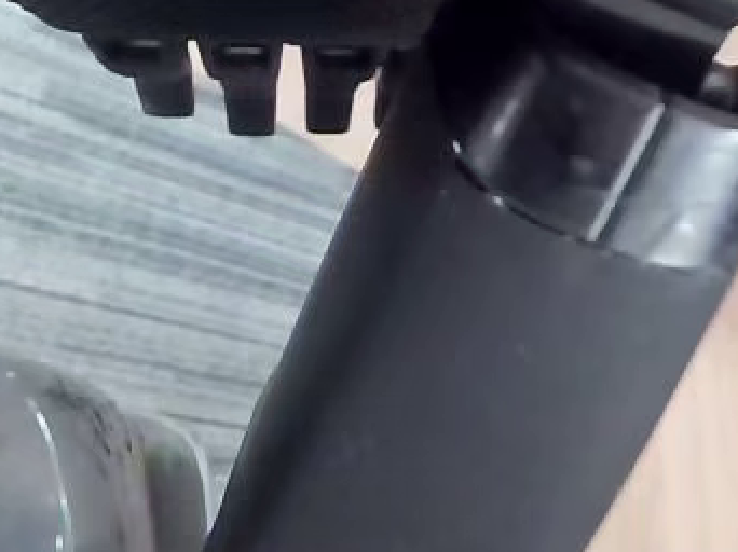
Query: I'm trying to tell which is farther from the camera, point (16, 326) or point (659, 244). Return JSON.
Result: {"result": "point (16, 326)"}
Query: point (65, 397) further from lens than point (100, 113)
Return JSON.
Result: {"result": false}
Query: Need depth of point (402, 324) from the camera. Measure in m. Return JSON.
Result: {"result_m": 0.055}
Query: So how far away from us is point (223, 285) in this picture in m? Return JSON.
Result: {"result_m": 0.495}
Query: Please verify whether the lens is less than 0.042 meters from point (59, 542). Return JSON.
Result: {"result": false}
